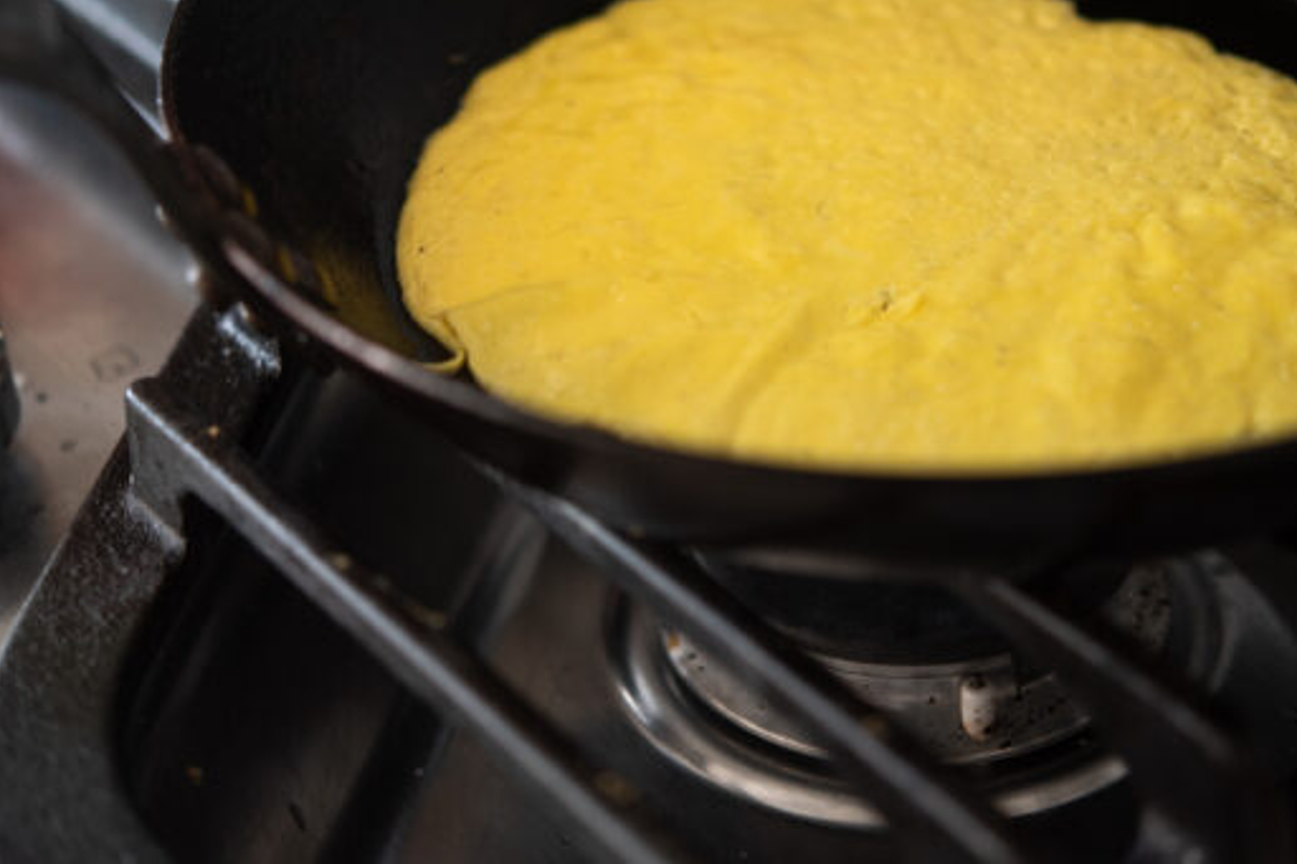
The gas burner @ column 915, row 695, length end to end in centimetres? A rough figure will do.
Answer: 9
how far the yellow omelette @ column 923, row 234 from the gas burner @ column 915, row 695
[centimetres] A rough figure will do.
Answer: 8
